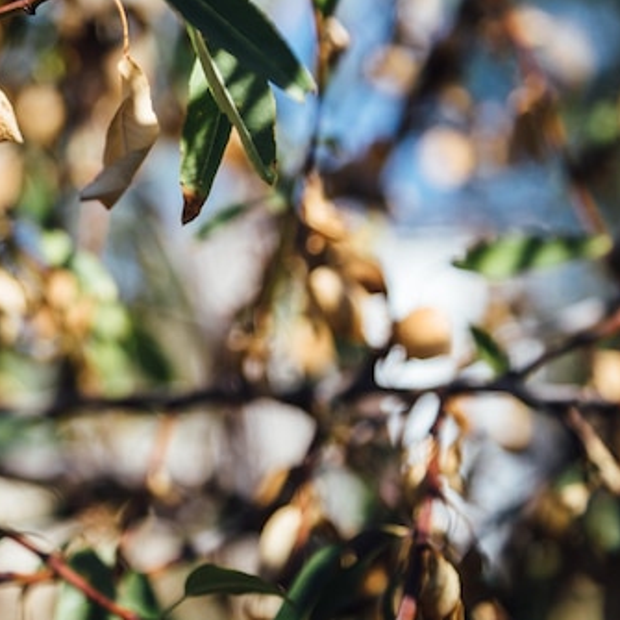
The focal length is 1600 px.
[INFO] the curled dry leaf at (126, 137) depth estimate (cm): 39.4
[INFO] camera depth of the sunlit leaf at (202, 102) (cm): 41.3
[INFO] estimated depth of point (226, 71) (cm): 39.4
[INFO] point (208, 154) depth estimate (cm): 40.4
